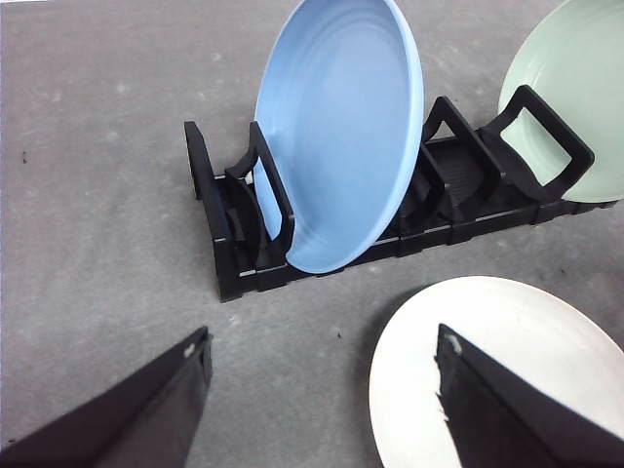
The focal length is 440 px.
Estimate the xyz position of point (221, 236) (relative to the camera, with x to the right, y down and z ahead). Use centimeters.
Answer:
(-6.7, 0.2, 28.9)

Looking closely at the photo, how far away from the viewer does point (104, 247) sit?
0.365 meters

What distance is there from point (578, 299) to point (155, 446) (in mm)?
394

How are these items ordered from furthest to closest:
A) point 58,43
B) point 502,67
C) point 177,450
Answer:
point 502,67 → point 58,43 → point 177,450

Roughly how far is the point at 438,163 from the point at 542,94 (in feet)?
0.434

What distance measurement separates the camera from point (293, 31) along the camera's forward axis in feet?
1.185

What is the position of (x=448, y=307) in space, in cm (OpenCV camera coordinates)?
(9.9, 5.9, 35.5)

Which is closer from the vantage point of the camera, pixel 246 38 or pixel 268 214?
pixel 268 214

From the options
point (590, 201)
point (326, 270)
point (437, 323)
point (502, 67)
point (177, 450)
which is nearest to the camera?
point (177, 450)

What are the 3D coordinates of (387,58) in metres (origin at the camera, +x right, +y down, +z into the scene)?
(0.040, -0.111, 0.283)

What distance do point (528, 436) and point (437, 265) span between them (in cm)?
32.3

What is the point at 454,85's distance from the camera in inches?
21.79

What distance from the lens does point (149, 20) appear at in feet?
1.880

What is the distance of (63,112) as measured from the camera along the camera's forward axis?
1.491 feet

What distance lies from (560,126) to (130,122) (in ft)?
1.366

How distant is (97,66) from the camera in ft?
1.654

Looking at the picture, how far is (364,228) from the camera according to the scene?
290 millimetres

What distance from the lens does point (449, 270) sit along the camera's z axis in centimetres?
39.2

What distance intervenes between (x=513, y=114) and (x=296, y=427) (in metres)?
0.358

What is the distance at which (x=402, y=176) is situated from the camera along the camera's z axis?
10.28 inches

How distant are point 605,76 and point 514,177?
4.82 inches

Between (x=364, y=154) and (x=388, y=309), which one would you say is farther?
(x=388, y=309)

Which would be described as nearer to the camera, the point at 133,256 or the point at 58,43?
the point at 133,256
